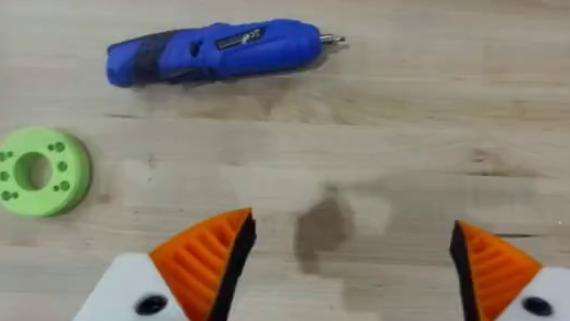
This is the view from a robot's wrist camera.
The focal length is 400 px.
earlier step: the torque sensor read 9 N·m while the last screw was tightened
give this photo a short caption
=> open gripper above a wooden work surface
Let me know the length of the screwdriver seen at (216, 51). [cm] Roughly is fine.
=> 23 centimeters.
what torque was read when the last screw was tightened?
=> 9 N·m
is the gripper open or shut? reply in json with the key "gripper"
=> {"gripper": "open"}
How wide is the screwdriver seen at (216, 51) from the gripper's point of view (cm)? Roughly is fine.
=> 5 centimeters.
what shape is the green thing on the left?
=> it's a thick round ring with a big hole in the middle and smaller holes around it.
